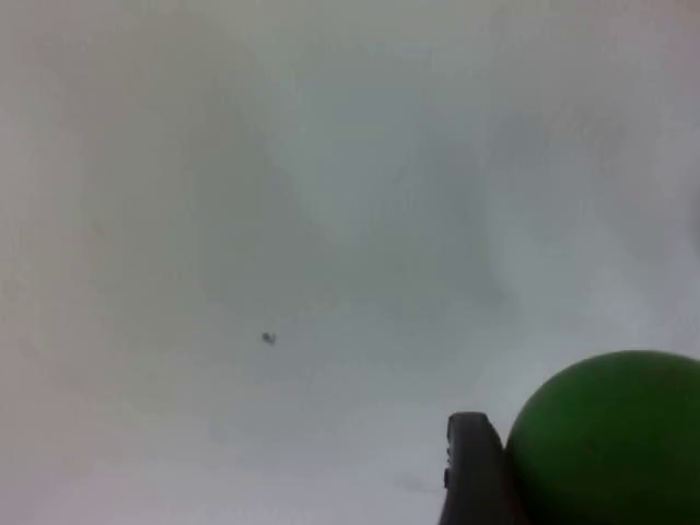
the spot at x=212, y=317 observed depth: 0.183 m
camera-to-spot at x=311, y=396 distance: 0.188 m
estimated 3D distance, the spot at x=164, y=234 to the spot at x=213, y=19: 0.056 m
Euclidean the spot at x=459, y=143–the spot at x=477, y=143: 0.005 m
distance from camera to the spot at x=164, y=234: 0.178 m
